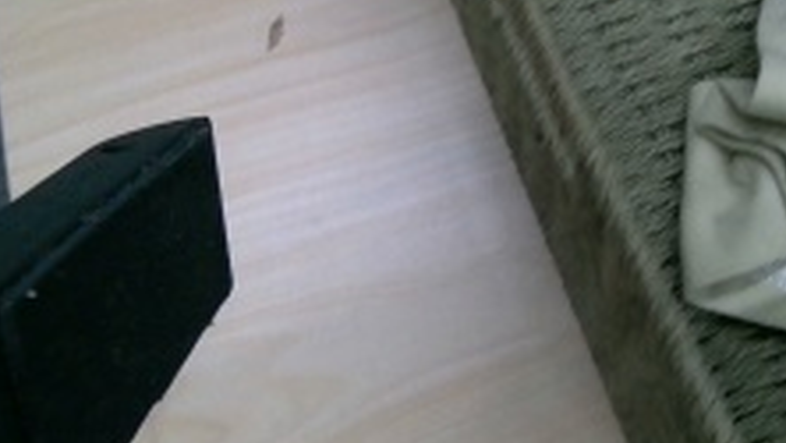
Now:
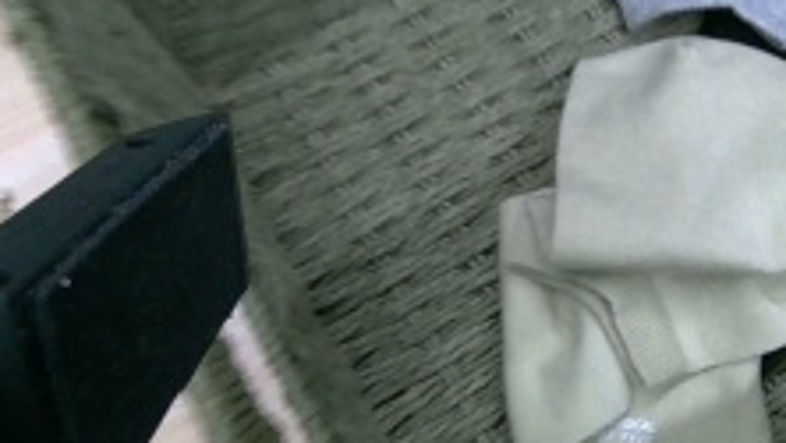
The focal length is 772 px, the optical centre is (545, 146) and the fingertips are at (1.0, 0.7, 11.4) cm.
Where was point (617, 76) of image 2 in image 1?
out of view
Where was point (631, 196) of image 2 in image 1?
out of view
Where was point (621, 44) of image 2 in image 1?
out of view
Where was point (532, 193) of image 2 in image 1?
[723, 78]
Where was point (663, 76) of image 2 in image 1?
out of view
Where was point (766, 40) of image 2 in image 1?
out of view
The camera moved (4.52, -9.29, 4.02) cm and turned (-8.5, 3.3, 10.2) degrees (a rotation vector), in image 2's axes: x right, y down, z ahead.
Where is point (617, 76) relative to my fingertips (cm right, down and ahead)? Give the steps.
In image 1: out of view, so can't triangulate
Estimated depth ≈ 24.9 cm
Right of the camera = (x − centre x) × depth / focal length = (617 − 545) × 24.9 / 772 = 2.3 cm
Down from the camera = (y − centre y) × depth / focal length = (76 − 146) × 24.9 / 772 = -2.3 cm
Offset = (right, down, depth) − fingertips = (2.3, -2.3, 24.9) − (1.0, 0.7, 11.4) = (1.3, -3.0, 13.5) cm
Between the fingers? no
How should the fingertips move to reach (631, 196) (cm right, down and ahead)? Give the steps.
In image 1: out of view, so can't triangulate
Estimated depth ≈ 21.5 cm
Right of the camera = (x − centre x) × depth / focal length = (631 − 545) × 21.5 / 772 = 2.4 cm
Down from the camera = (y − centre y) × depth / focal length = (196 − 146) × 21.5 / 772 = 1.4 cm
Offset = (right, down, depth) − fingertips = (2.4, 1.4, 21.5) − (1.0, 0.7, 11.4) = (1.4, 0.7, 10.1) cm
Between the fingers? no
